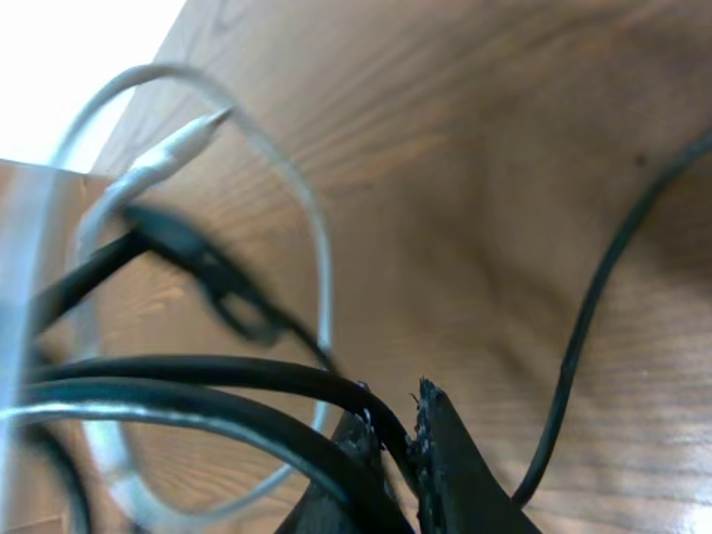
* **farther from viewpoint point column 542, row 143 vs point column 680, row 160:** point column 542, row 143
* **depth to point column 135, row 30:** 61.1 cm
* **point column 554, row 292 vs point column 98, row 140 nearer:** point column 554, row 292
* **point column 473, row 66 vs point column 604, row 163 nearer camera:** point column 604, row 163
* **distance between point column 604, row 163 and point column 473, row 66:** 8.3 cm
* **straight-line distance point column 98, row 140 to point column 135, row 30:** 30.8 cm
